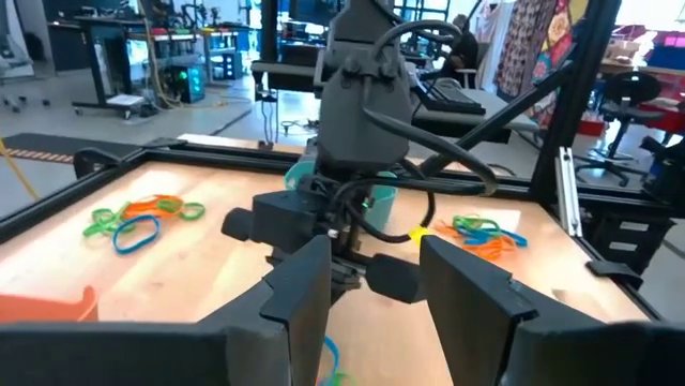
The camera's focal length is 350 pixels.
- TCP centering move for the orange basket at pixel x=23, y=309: Left 26.6 cm; down 12.2 cm
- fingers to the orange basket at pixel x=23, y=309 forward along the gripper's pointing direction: 12.8 cm
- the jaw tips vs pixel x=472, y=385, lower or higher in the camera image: Higher
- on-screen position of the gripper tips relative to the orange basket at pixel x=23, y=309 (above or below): Above
